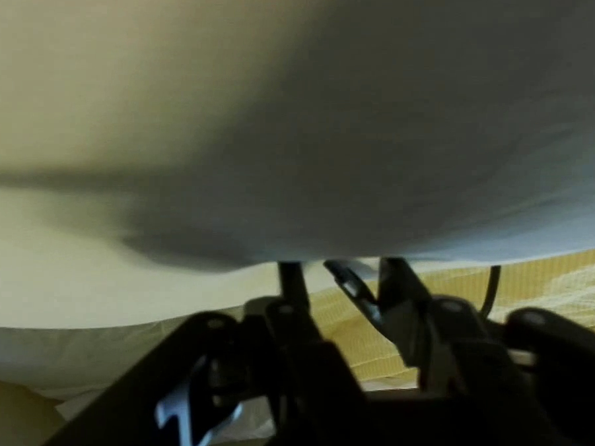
The distance from the camera to the point at (519, 295) is 65 centimeters.
The camera is separated from the dark glossy strip @ (353, 289) by 19 centimeters.
Looking through the camera, the point at (432, 53) is about 7 centimeters away.
In this photo, of the point at (462, 332) and the point at (543, 417), the more distant one is the point at (462, 332).
